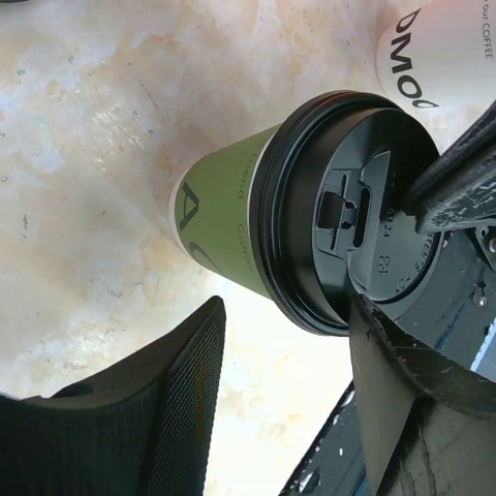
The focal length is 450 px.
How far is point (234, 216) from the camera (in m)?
0.16
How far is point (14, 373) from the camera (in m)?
0.20
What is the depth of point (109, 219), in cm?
21.9
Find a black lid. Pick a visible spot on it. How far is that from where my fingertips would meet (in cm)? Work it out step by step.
Where the fingertips would meet: at (286, 306), depth ≈ 14.9 cm
Black lid: at (338, 242), depth ≈ 14.7 cm
Ahead = object depth - fingertip depth = 14.7 - 14.9 = -0.2 cm
Right of the fingertips ≈ 1.7 cm
Down from the fingertips ≈ -2.1 cm
Distance = √(ahead² + right² + down²) = √((-0.2)² + 1.7² + (-2.1)²) = 2.7 cm
